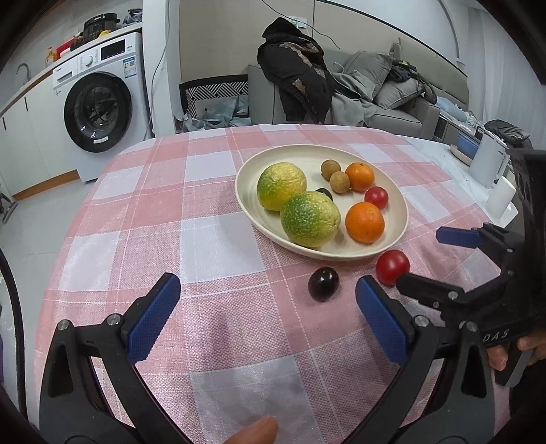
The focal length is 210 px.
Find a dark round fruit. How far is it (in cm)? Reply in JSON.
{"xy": [323, 284], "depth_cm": 14.1}
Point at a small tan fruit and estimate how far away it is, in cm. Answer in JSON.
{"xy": [340, 182], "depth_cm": 23.0}
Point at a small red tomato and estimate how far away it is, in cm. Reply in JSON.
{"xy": [376, 195], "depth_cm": 21.1}
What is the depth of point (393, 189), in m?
0.226
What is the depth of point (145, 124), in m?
0.932
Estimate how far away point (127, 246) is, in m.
0.178
